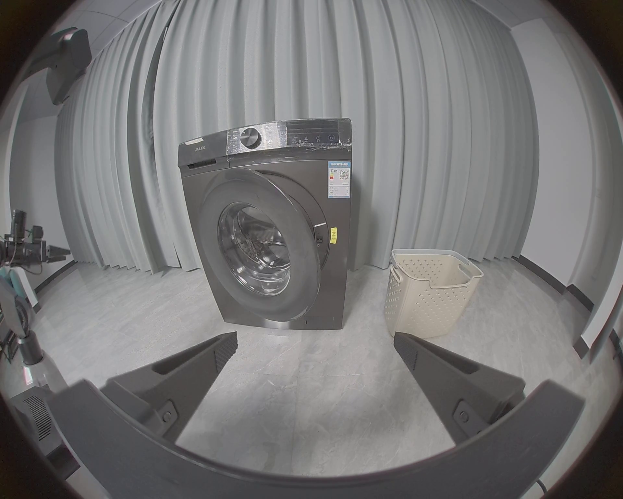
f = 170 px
- Find the depth of pixel [363, 281].
- 1110 millimetres
- Depth to the basket at [431, 290], please.
- 527 millimetres
- I need to know which of pixel [266, 146] and pixel [213, 228] is farther from the camera.
- pixel [213, 228]
- depth from camera for pixel [297, 138]
- 423 millimetres
- distance the basket at [431, 290] and pixel [363, 281]
- 593 millimetres
- Depth ordering question: pixel [218, 253] in front of pixel [458, 194] relative to the camera?
- yes
- Depth of pixel [368, 201] from the viewer?
- 1058 millimetres
